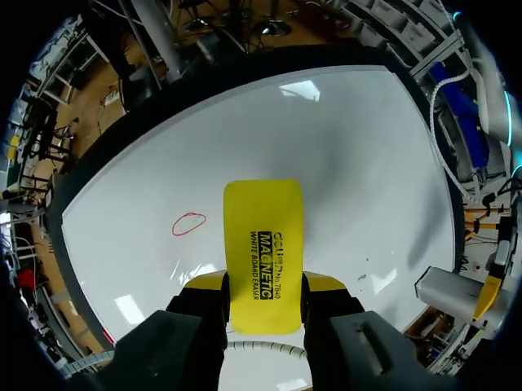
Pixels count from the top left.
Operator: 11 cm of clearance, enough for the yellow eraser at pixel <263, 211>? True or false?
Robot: True.
